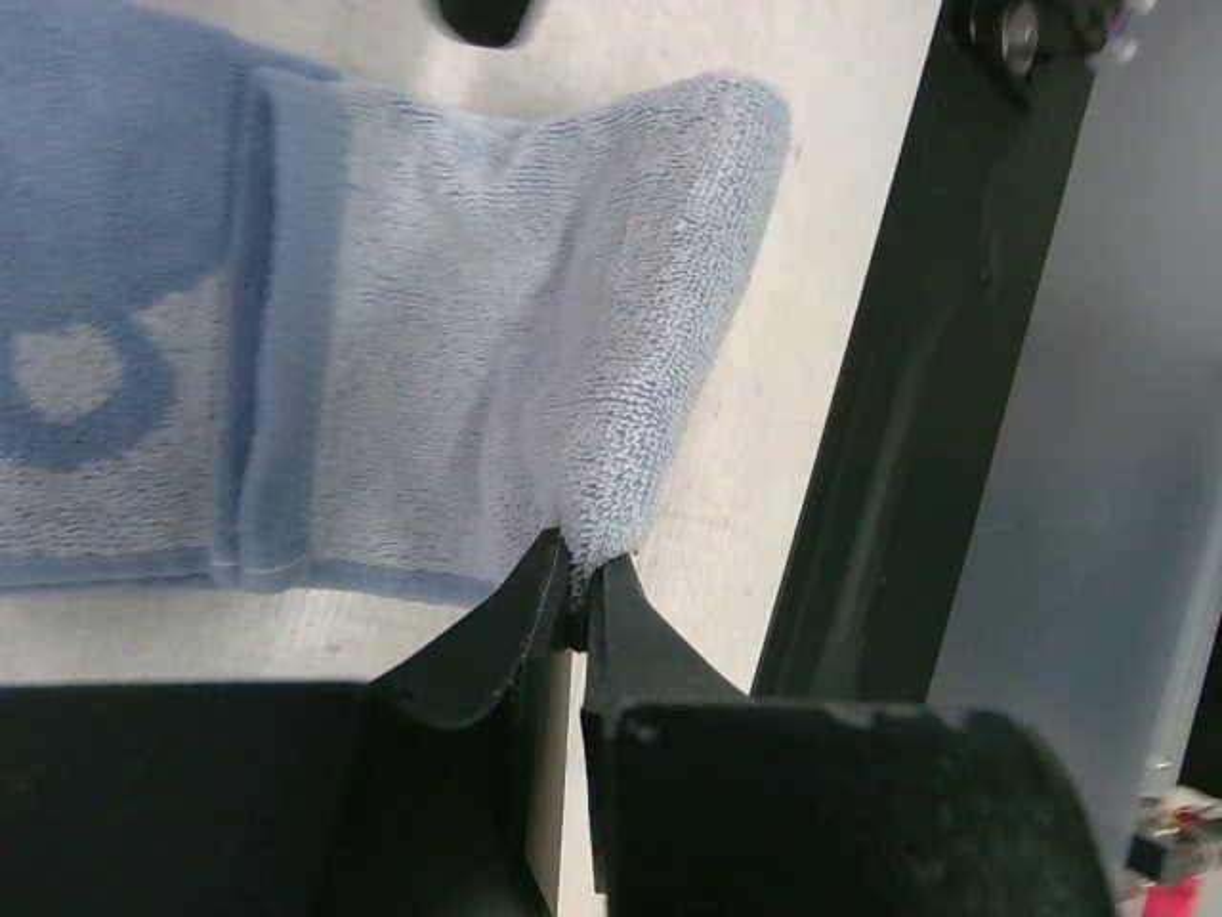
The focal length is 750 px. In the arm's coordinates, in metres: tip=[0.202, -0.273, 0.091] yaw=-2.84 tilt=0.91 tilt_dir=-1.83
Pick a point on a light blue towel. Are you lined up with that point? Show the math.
Light blue towel: at (121, 96)
Going straight down, the gripper lands at: (479, 509)
Error right in the picture ~ -0.070 m
Error up in the picture ~ 0.092 m
Picture right, in the arm's axes = (cos(yaw), sin(yaw)) = (cos(-2.84), sin(-2.84)) = (-0.955, -0.297)
Picture up, in the arm's axes = (-sin(yaw), cos(yaw)) = (0.297, -0.955)
Move = error right * picture right + error up * picture up = -0.070 * (-0.955, -0.297) + 0.092 * (0.297, -0.955) = (0.094, -0.067) m
New position = tip + move = (0.202, -0.273) + (0.094, -0.067) = (0.296, -0.340) m
Distance to move = sqrt(0.094**2 + (-0.067)**2) = 0.115 m
Lined up (within 0.02 m)? 0.115 >= 0.02, so no
